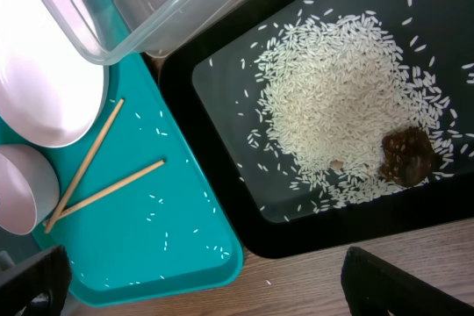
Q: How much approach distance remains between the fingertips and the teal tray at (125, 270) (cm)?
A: approx. 20.6 cm
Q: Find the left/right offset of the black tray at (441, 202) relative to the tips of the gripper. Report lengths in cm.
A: 17.4 cm to the right
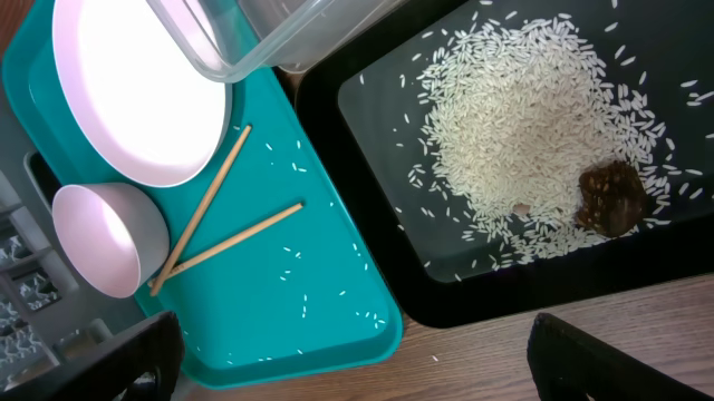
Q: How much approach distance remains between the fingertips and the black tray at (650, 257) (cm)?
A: approx. 10.5 cm
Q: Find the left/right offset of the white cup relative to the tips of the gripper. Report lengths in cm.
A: 20.0 cm to the left
